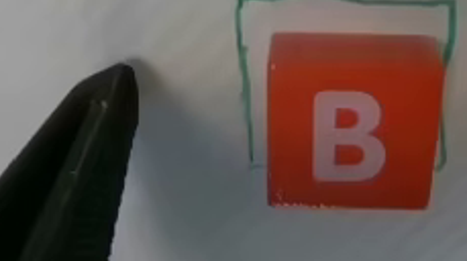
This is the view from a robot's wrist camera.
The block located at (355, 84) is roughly 1 inch across.
